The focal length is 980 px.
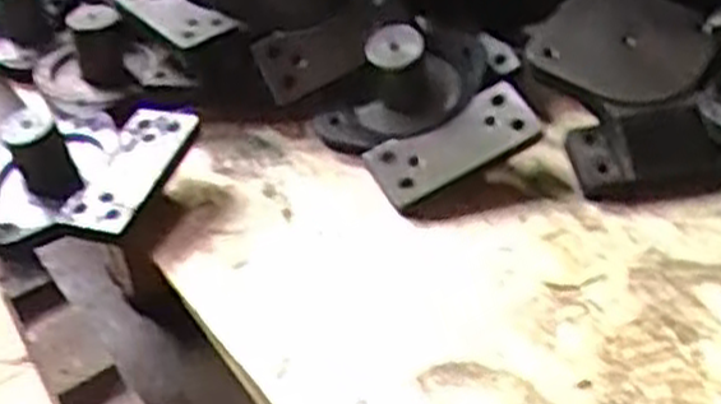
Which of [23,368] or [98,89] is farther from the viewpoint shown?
[98,89]

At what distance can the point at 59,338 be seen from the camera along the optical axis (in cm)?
75.3

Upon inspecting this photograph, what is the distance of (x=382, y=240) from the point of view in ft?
2.508

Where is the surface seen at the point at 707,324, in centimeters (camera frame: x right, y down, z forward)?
(24.1, 8.5, 70.3)

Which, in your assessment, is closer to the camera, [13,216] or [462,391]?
[462,391]

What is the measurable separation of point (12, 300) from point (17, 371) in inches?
2.85

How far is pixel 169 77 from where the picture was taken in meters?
0.786

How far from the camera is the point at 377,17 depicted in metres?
0.819

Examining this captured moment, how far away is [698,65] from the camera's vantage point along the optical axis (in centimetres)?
81.3

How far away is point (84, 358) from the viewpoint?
71.8cm

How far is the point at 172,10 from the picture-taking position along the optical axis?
2.587 feet

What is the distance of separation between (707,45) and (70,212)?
52.3 centimetres

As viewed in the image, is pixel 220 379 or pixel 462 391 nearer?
pixel 462 391

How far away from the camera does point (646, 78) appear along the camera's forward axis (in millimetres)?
800

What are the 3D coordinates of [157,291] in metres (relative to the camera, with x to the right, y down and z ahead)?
(-0.180, 0.079, 0.861)

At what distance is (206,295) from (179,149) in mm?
113

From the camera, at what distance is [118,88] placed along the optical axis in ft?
2.608

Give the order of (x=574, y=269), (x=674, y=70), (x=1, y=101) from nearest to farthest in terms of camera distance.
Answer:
(x=574, y=269), (x=674, y=70), (x=1, y=101)

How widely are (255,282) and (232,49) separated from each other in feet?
0.627

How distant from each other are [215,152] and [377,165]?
0.132 m

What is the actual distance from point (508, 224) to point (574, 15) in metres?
0.192

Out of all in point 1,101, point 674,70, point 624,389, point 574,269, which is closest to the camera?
point 624,389

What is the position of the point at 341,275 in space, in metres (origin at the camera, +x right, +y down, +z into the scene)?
(-0.015, 0.056, 0.749)
